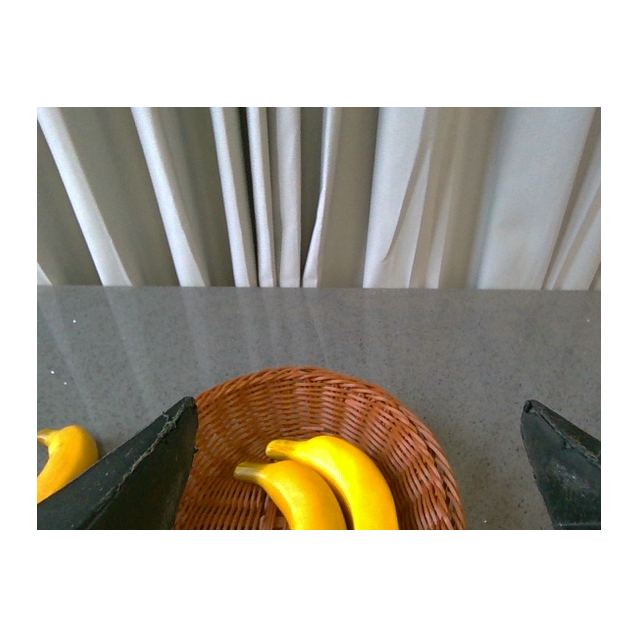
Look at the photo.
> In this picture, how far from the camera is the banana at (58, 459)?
0.329 m or so.
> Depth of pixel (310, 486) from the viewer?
Its depth is about 0.282 m.
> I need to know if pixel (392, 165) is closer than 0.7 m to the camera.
yes
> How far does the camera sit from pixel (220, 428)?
About 0.346 m.
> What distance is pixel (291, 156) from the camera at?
0.520 m, roughly.
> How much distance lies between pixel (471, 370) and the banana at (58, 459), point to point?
They're about 0.423 m apart.
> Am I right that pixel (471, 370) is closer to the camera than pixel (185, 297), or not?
yes
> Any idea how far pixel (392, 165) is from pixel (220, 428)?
It's about 0.378 m.
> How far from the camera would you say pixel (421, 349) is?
Close to 0.493 m.
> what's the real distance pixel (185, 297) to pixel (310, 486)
Approximately 0.426 m.
